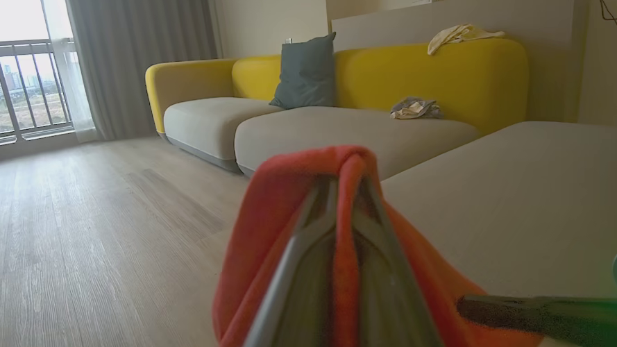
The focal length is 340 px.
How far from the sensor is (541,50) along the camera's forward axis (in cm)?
117.3

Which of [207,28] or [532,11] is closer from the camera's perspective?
[532,11]

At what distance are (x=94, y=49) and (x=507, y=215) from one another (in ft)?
10.572

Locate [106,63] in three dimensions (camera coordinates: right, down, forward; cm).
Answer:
(-163.7, -89.9, 287.8)

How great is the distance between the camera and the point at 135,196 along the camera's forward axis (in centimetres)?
176.1

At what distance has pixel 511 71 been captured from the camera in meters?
1.151

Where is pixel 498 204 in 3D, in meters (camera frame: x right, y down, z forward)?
(0.334, 0.057, 0.574)

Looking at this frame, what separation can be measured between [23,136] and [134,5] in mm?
1328

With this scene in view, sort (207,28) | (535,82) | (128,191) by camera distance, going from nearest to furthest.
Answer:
(535,82), (128,191), (207,28)

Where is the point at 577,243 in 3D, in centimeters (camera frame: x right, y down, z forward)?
(38.4, 10.4, 45.2)

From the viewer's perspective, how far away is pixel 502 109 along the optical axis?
1.189 m

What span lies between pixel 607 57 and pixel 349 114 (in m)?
1.120

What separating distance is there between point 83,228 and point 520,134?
1.663m

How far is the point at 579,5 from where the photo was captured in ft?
3.563

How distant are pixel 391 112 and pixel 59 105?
2.801 metres

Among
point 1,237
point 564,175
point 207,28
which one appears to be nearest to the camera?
point 564,175

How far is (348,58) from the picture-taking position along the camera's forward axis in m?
1.687

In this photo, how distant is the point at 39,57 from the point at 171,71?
1117 mm

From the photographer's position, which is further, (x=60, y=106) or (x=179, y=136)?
(x=60, y=106)

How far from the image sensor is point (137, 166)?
2.207 m

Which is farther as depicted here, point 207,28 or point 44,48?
point 207,28

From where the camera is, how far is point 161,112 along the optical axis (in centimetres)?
255.1

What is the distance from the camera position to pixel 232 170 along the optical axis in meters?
1.867
